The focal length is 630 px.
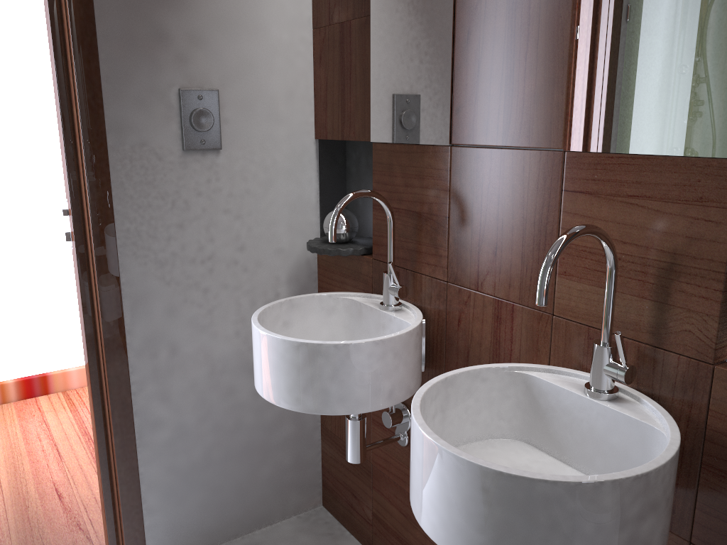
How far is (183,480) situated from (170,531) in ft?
0.54

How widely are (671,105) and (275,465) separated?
63.8 inches

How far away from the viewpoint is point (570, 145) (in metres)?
1.15

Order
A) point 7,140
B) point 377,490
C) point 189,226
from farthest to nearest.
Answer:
point 7,140, point 377,490, point 189,226

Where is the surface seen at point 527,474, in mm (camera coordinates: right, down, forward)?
(219, 269, 839)

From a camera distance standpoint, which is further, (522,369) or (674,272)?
(522,369)

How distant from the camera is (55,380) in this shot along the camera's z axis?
3136 millimetres

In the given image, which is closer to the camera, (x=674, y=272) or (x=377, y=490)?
(x=674, y=272)

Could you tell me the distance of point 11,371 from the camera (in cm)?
304

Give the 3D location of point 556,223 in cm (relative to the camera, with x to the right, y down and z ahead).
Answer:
(37, -9, 120)

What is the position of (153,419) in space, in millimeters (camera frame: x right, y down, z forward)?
(-607, 426, 1821)

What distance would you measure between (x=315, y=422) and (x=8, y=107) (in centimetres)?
202

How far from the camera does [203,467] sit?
6.37 ft

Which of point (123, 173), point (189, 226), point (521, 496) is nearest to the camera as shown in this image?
point (521, 496)

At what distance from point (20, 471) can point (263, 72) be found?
183 centimetres

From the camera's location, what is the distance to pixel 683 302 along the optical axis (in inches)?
39.8

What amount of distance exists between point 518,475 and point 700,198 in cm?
51

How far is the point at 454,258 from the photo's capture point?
146 centimetres

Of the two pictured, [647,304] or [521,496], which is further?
[647,304]

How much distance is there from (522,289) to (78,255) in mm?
1164

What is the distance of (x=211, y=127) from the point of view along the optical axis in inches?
67.9

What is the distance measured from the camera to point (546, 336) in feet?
4.13

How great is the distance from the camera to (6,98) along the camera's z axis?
2.81 m
